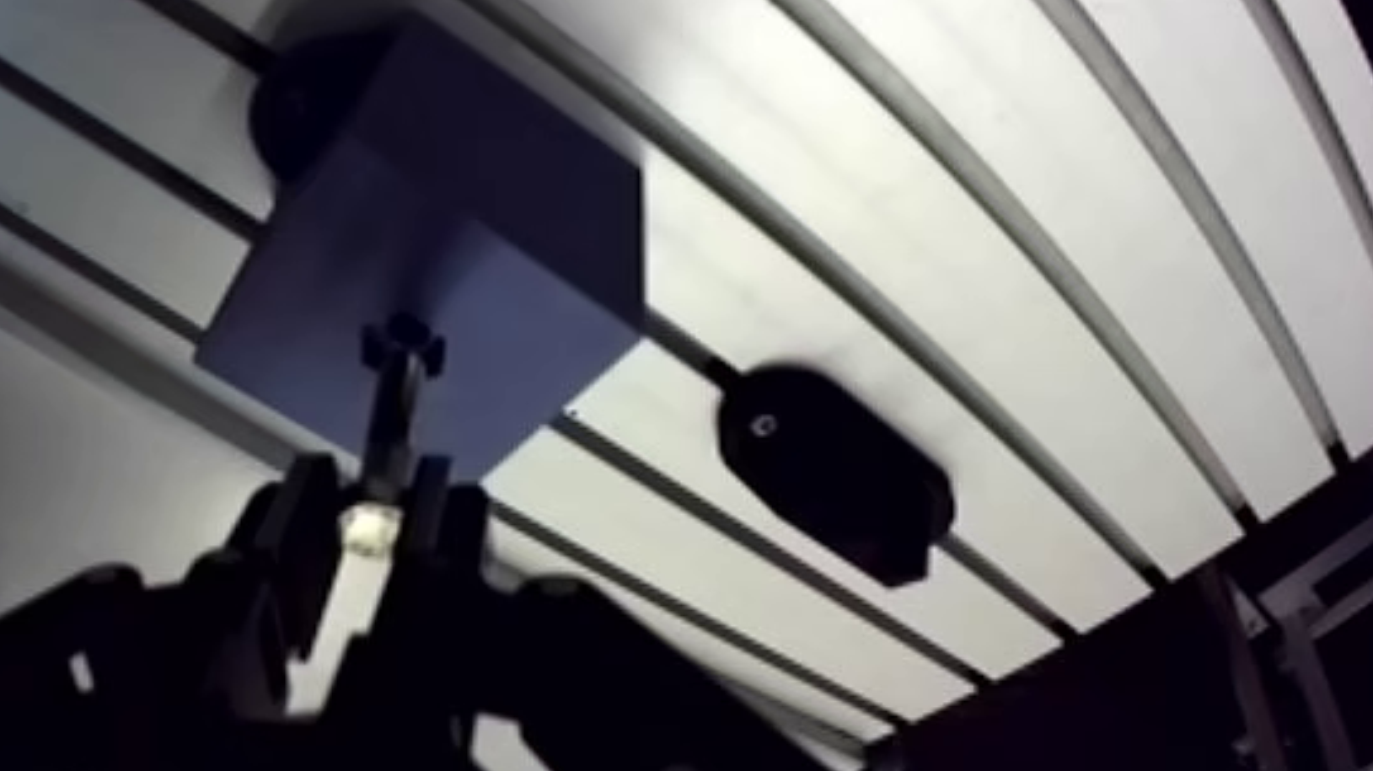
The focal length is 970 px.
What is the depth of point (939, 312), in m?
0.273
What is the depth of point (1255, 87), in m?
0.209
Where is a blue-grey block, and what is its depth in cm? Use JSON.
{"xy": [456, 221], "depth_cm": 18.5}
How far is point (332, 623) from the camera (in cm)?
38.9
